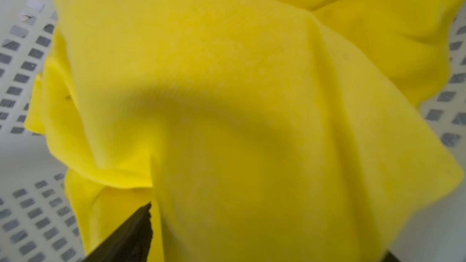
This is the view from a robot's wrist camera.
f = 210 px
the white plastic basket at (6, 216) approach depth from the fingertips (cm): 3.5
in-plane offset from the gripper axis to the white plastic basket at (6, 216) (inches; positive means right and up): (-6.5, -1.8)
